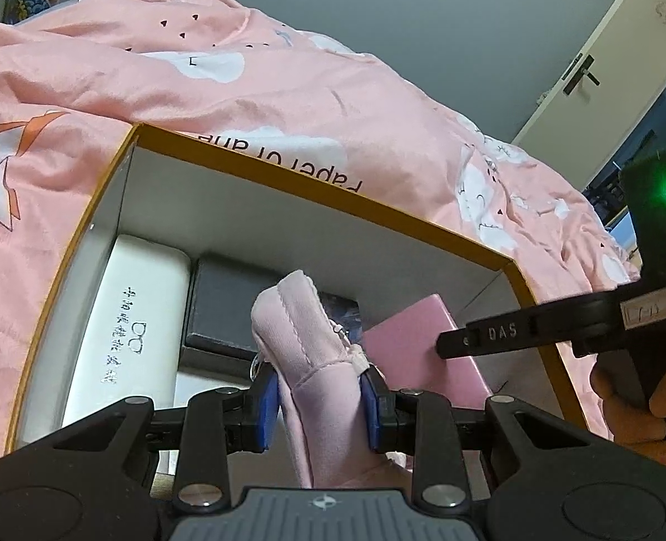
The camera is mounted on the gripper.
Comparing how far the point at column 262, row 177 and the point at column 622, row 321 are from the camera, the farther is the point at column 262, row 177.
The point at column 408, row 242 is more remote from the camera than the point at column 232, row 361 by 0.049 m.
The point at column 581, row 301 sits 0.160 m from the camera.
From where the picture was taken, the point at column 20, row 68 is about 0.249 m away.
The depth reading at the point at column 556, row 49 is 1.726 m.
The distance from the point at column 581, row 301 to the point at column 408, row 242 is 0.148 m.
